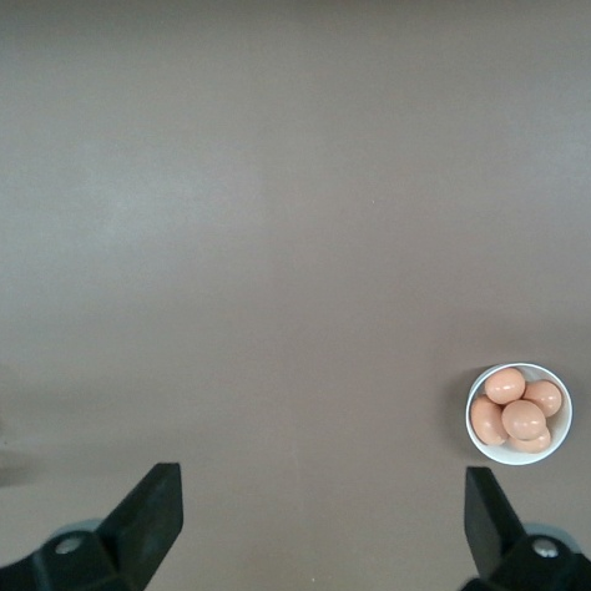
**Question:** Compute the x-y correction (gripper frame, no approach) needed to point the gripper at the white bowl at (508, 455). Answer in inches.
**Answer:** 7 inches to the right, 6 inches down

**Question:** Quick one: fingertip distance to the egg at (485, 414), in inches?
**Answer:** 16 inches

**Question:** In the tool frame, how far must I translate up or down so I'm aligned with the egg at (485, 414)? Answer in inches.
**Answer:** 4 inches down

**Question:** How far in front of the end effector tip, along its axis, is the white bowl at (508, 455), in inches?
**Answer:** 14 inches

